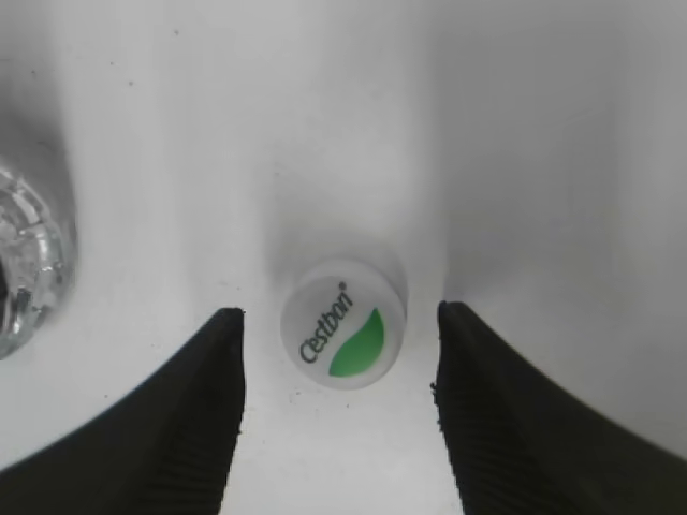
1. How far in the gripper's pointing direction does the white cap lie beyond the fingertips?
It's 0.8 centimetres.
